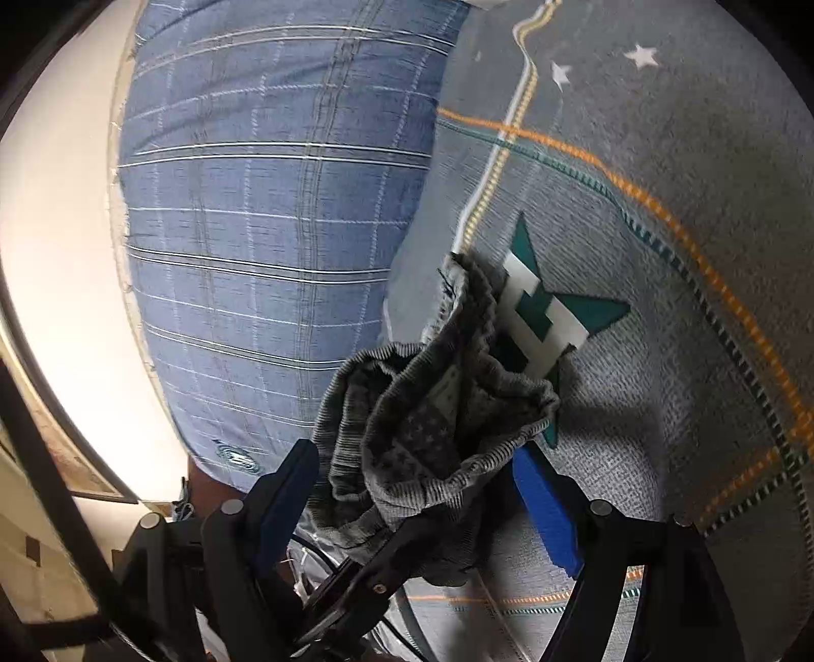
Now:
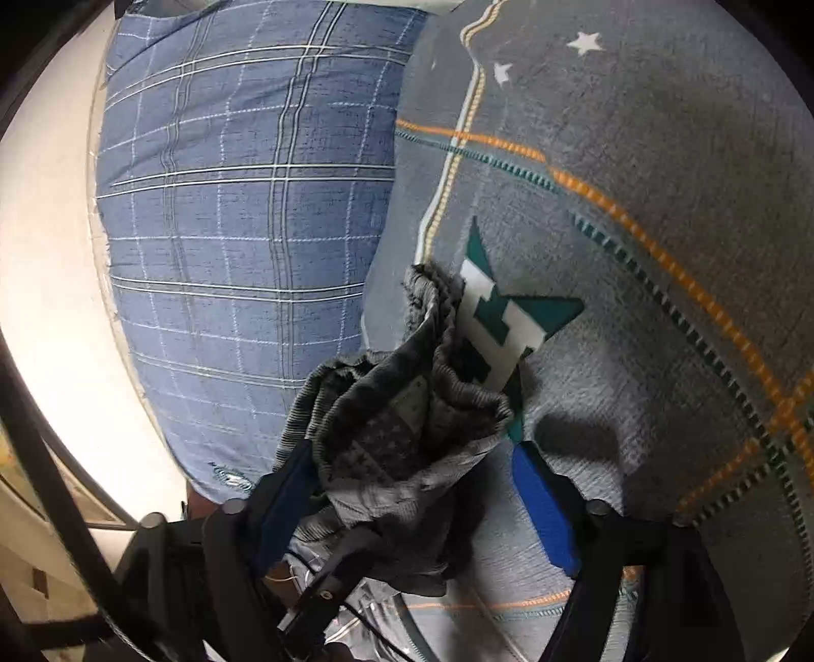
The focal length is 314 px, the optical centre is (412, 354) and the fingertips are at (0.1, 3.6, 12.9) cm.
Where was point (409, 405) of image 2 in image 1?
[445, 396]
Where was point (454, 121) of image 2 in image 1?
[502, 116]
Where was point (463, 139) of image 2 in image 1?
[512, 134]
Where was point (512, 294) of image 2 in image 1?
[557, 290]
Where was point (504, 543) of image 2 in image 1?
[524, 538]
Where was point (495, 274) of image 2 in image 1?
[541, 270]
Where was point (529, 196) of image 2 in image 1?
[582, 197]
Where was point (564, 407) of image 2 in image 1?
[601, 405]
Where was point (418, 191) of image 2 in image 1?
[459, 181]
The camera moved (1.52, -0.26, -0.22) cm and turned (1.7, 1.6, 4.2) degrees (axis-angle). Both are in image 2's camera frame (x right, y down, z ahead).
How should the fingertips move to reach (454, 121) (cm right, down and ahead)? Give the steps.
Same point in image 1: (502, 116)
Lens distortion: too large to triangulate
Depth ≈ 15.3 cm
Right of the camera ≈ 2.6 cm
Down from the camera ≈ -14.4 cm
Offset = (right, down, depth) − fingertips = (2.6, -14.4, 15.3) − (0.1, 3.6, 12.9) = (2.5, -18.0, 2.4) cm
Between the fingers? no
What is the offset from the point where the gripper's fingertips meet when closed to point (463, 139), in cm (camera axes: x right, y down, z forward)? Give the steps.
Same point in image 1: (512, 134)
Lens distortion: too large to triangulate
Depth ≈ 14.8 cm
Right of the camera ≈ 2.9 cm
Down from the camera ≈ -12.4 cm
Offset = (right, down, depth) − fingertips = (2.9, -12.4, 14.8) − (0.1, 3.6, 12.9) = (2.8, -16.0, 1.9) cm
Between the fingers? no
